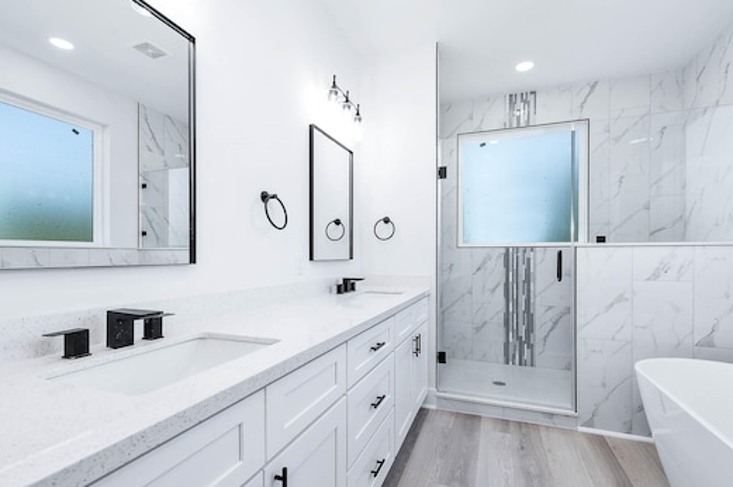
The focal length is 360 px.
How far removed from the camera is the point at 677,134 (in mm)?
2666

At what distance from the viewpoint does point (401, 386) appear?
1.95 metres

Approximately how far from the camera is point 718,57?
2.74 meters

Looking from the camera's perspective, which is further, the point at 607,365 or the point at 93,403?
the point at 607,365

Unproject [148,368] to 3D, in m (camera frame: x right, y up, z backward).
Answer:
(-0.62, -0.36, -1.01)

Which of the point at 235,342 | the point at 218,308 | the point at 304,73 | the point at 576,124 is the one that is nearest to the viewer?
the point at 235,342

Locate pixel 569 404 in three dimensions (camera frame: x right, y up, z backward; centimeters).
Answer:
(144, -115, -252)

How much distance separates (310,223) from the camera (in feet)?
7.25

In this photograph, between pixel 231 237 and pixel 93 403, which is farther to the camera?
pixel 231 237

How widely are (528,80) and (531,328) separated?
92.8 inches

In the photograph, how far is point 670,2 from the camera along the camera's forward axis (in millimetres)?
2389

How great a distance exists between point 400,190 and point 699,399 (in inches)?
86.7

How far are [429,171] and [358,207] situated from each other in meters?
0.63

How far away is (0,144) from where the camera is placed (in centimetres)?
85

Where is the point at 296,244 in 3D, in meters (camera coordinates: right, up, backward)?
(-0.40, -0.01, -2.06)

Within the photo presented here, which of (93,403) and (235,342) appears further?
(235,342)

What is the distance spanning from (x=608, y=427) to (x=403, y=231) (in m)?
1.92

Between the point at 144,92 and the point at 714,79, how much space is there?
3.79 metres

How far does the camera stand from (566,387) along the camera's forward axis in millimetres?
2852

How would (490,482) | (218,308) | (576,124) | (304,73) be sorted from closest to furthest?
(218,308)
(490,482)
(304,73)
(576,124)

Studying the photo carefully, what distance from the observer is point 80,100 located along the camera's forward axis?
103cm

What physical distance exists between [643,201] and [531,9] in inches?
62.8

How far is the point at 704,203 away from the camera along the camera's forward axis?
255 centimetres
